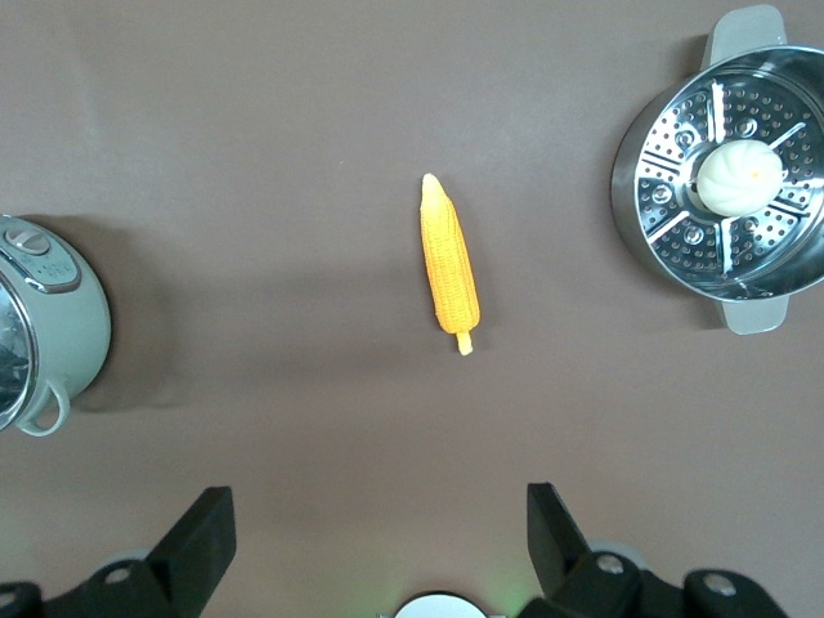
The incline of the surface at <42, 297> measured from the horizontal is 84°.
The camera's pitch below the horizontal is 76°.
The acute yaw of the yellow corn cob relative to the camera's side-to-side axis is 76°.
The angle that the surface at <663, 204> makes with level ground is 0°.
